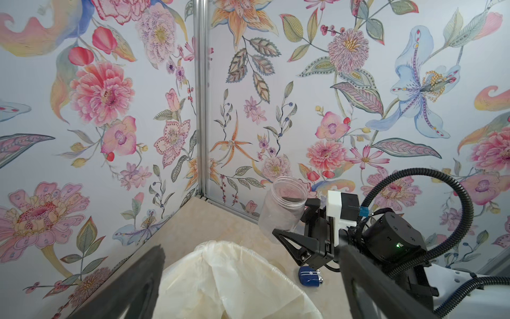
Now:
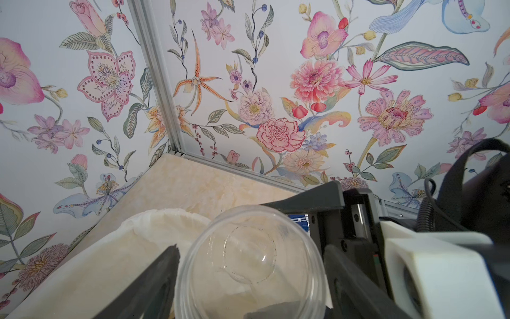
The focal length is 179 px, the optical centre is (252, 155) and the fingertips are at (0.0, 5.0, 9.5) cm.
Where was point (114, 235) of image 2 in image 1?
[192, 255]
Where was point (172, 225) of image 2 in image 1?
[227, 253]
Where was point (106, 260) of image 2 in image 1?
[184, 274]
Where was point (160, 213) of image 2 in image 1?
[220, 243]
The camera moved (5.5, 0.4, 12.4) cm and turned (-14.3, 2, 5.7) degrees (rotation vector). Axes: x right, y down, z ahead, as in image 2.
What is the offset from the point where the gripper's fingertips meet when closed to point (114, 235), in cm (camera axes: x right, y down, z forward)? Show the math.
Match in image 1: (192, 255)
Lens distortion: small
With the camera's turn undone = (192, 255) rotated by (14.3, -2, -5.7) degrees = (199, 208)
Disparity in x = 199 − 114 = 85 px
Pixels from centre = 199 − 252 = -53 px
Depth = (focal length × move right − pixels from centre × move ahead) ÷ disparity = (179 × 5.5 − (-53) × 12.4) ÷ 85 = (984.5 − (-657.2)) ÷ 85 = 1641.7 ÷ 85 = 19.3 cm
Right of the camera ≈ -14.9 cm
Down from the camera ≈ 8.1 cm
Offset = (right, down, depth) − fingertips = (-14.9, 8.1, 19.3) − (0.0, 5.0, 9.5) = (-14.9, 3.1, 9.8) cm
Between the fingers? no
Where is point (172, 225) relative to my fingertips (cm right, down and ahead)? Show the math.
Match in image 1: (227, 253)
Lens distortion: small
With the camera's turn undone = (227, 253) rotated by (14.3, -2, -5.7) degrees = (230, 203)
Disparity in x = 230 − 172 = 58 px
Pixels from centre = 230 − 252 = -22 px
Depth = (focal length × move right − pixels from centre × move ahead) ÷ disparity = (179 × 5.5 − (-22) × 12.4) ÷ 58 = (984.5 − (-272.8)) ÷ 58 = 1257.3 ÷ 58 = 21.7 cm
Right of the camera ≈ -9.7 cm
Down from the camera ≈ 7.9 cm
Offset = (right, down, depth) − fingertips = (-9.7, 7.9, 21.7) − (0.0, 5.0, 9.5) = (-9.7, 2.9, 12.2) cm
Between the fingers? no
